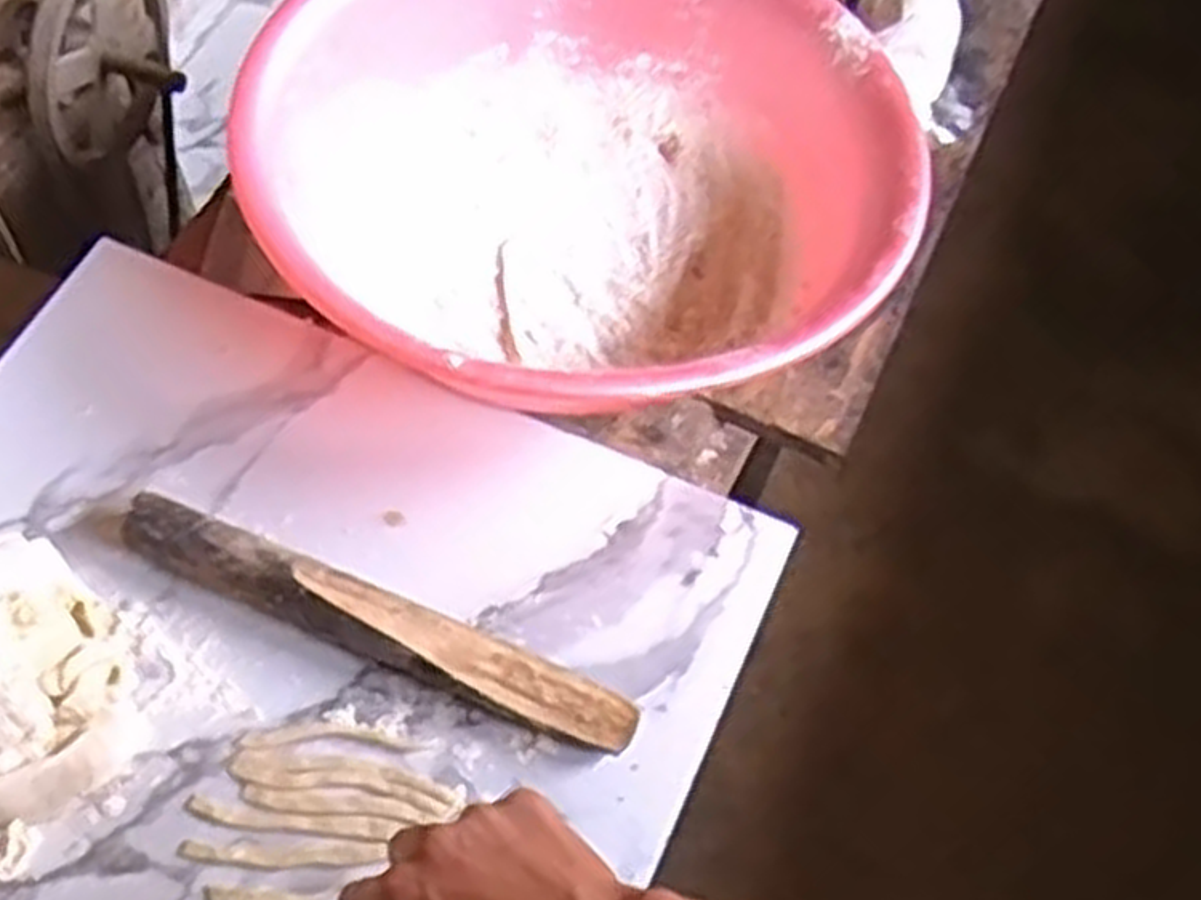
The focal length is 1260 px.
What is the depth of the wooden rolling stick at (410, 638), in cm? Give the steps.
Opposite edges: (124, 516), (633, 735)
Real size ≈ 30.8 cm
Size in the image = √((633 − 124)² + (735 − 516)²) = 554 px
Distance from the camera = focal length × real size ÷ size in the image = 1260 × 30.8 ÷ 554 = 70.1 cm
